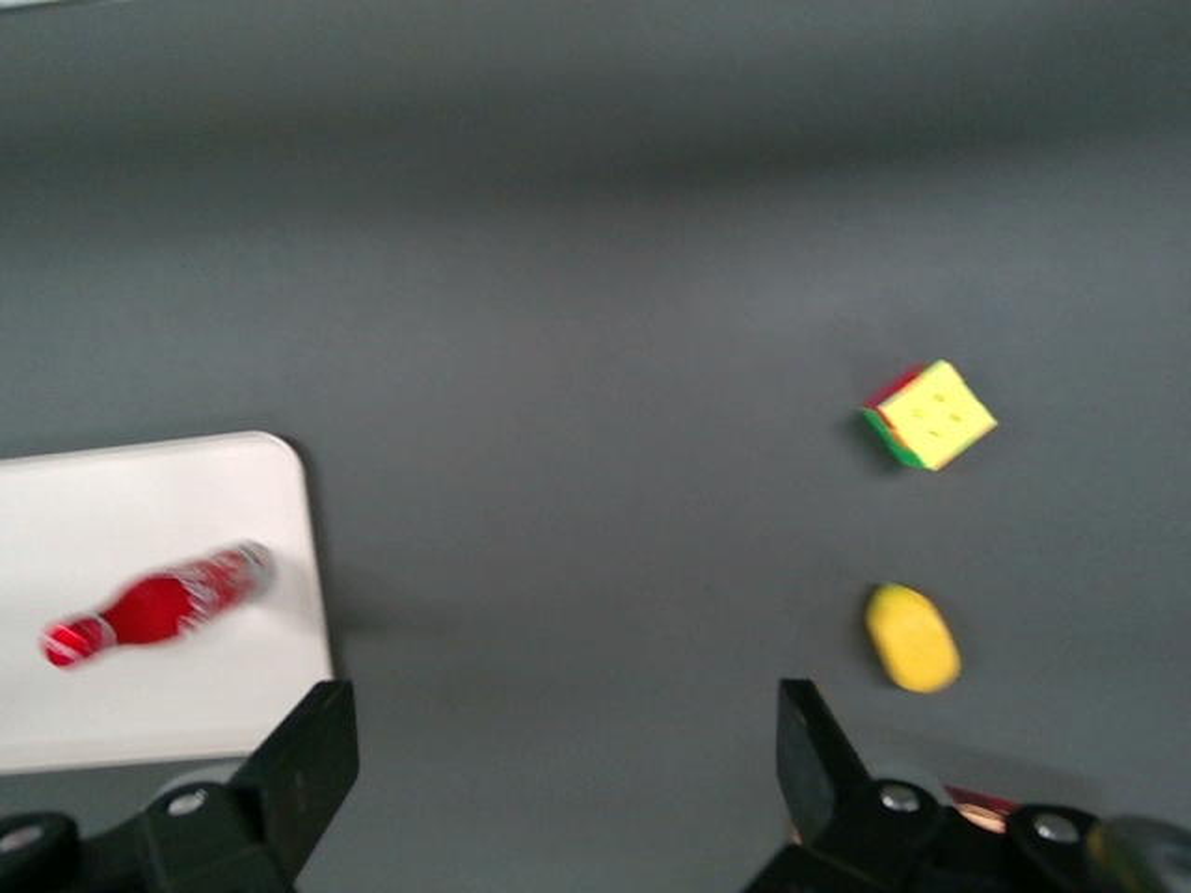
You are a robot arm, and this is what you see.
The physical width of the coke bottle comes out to 49 mm.
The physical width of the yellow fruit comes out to 54 mm.
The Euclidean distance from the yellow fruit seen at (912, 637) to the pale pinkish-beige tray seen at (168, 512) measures 606 mm.
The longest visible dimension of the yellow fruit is 84 mm.
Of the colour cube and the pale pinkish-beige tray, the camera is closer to the colour cube.
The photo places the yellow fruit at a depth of 522 mm.
